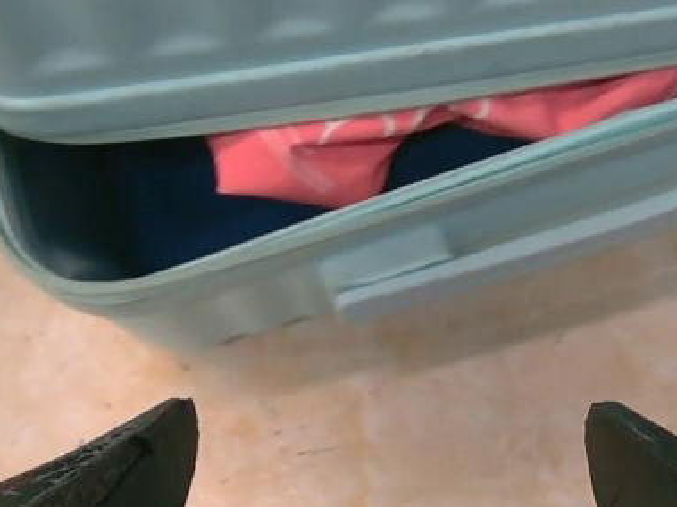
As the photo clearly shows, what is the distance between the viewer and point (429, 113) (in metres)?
0.23

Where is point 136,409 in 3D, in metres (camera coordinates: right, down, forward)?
(-0.090, 0.071, 0.319)

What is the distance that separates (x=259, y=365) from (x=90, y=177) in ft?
0.35

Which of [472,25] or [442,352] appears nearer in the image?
[472,25]

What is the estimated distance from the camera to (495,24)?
0.20 metres

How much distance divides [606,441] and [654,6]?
141 millimetres

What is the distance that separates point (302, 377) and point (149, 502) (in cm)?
20.2

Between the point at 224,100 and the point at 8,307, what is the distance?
19.1 centimetres

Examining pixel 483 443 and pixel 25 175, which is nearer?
pixel 25 175

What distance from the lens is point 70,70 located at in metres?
0.20

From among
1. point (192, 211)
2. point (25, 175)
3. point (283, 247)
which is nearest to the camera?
point (283, 247)

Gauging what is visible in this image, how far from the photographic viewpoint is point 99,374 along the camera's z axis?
1.072ft

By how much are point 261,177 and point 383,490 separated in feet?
0.49

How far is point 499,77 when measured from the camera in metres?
0.22

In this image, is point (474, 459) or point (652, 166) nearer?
point (652, 166)

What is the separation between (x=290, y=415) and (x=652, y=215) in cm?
17.5

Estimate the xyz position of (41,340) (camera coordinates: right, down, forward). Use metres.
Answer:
(-0.136, 0.041, 0.335)

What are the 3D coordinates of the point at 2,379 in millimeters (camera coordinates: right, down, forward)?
(-152, 58, 329)

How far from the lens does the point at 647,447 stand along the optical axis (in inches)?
4.23

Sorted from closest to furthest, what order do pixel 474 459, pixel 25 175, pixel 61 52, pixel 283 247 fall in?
1. pixel 61 52
2. pixel 283 247
3. pixel 25 175
4. pixel 474 459

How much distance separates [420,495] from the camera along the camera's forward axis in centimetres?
29.7

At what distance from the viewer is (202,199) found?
267 mm

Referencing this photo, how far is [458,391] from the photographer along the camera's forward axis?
313mm
